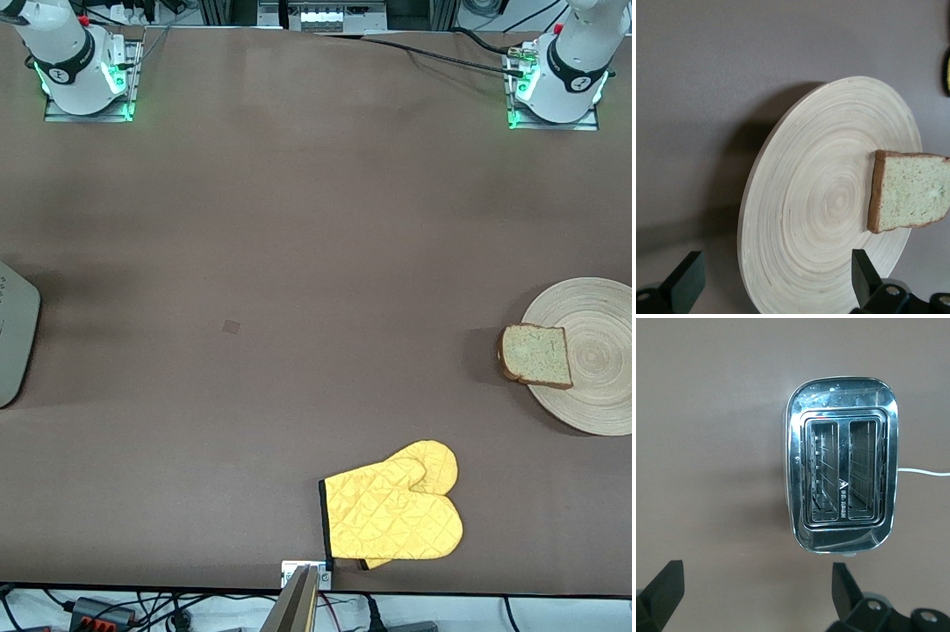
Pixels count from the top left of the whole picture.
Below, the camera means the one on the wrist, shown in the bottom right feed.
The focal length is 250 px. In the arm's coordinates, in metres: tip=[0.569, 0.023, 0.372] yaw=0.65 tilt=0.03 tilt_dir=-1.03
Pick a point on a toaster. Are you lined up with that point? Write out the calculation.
Toaster: pixel (844, 481)
Spot straight below the gripper: (770, 477)
Gap right in the picture: about 0.108 m
Gap up in the picture: about 0.023 m
Picture right, in the arm's axes = (cos(yaw), sin(yaw)) = (cos(0.65), sin(0.65)) = (0.796, 0.605)
Picture up, in the arm's axes = (-sin(yaw), cos(yaw)) = (-0.605, 0.796)
Move = gap right * picture right + gap up * picture up = 0.108 * (0.796, 0.605) + 0.023 * (-0.605, 0.796) = (0.072, 0.084) m
Goal = tip + move = (0.569, 0.023) + (0.072, 0.084) = (0.641, 0.107) m
Length of the move = sqrt(0.072^2 + 0.084^2) = 0.111 m
Lined up (within 0.02 m)? 0.111 >= 0.02, so no
